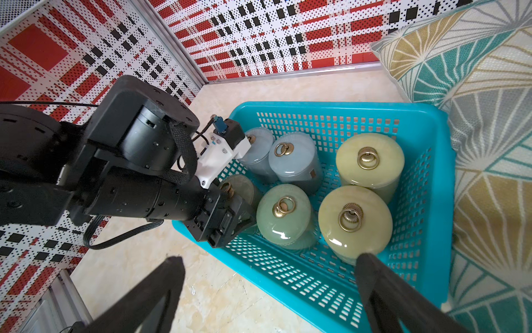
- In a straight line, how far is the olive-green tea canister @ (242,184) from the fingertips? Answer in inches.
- Something like 8.9 in.
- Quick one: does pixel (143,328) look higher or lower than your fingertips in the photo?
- Pixel (143,328) is lower in the photo.
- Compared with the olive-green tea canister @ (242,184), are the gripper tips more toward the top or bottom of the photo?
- The gripper tips are nearer the bottom of the photo than the olive-green tea canister @ (242,184).
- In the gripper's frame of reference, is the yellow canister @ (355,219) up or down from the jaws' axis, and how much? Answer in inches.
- The up/down offset of the yellow canister @ (355,219) from the tool axis, in the end effector's frame, is 2.2 in down.
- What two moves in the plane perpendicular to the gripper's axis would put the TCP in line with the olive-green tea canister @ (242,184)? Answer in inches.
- Go 1.7 in to the left and 3.2 in down.
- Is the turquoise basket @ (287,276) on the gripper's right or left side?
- I'm going with right.
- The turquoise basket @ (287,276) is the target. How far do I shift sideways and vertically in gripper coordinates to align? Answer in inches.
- To center the turquoise basket @ (287,276) on the tool axis, the gripper moves 1.0 in to the right and 5.4 in down.
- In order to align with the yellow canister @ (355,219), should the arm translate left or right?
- Right!
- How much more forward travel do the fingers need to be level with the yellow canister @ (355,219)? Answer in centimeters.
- Looks like 9.9 cm.
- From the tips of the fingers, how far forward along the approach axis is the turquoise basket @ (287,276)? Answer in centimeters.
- The turquoise basket @ (287,276): 8.9 cm.
